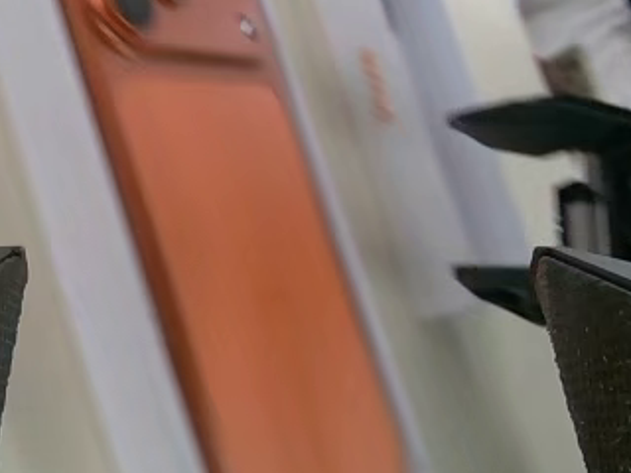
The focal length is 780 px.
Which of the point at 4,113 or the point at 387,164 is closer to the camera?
the point at 4,113

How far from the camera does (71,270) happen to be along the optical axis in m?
0.14

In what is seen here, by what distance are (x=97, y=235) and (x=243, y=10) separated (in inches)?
3.49

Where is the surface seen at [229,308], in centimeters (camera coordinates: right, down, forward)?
(-1.8, 1.5, 16.2)

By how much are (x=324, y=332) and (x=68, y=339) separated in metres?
0.07

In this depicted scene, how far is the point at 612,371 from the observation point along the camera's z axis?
0.293 feet

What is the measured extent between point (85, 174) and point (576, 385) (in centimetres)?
9.0

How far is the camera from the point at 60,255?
146 millimetres

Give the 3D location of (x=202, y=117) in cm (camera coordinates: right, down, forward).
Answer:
(-2.6, -2.7, 17.3)

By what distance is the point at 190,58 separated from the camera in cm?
17.5

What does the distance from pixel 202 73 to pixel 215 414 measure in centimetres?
7.9

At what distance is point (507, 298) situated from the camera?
0.24 meters

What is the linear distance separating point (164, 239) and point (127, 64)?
3.7cm

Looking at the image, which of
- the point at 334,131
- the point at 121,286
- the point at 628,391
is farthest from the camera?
the point at 334,131

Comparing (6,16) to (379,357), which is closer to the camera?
(6,16)

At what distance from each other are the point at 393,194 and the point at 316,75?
56 mm

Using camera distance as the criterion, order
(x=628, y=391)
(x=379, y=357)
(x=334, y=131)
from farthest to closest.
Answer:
(x=334, y=131) > (x=379, y=357) > (x=628, y=391)

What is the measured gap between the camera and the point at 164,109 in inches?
6.33

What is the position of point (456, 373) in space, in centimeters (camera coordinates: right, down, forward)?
(5.4, 5.3, 31.4)

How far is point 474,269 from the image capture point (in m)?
0.24

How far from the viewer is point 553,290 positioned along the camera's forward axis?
0.345 feet

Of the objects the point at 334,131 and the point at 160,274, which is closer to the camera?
the point at 160,274

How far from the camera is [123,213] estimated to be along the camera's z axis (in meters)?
0.14
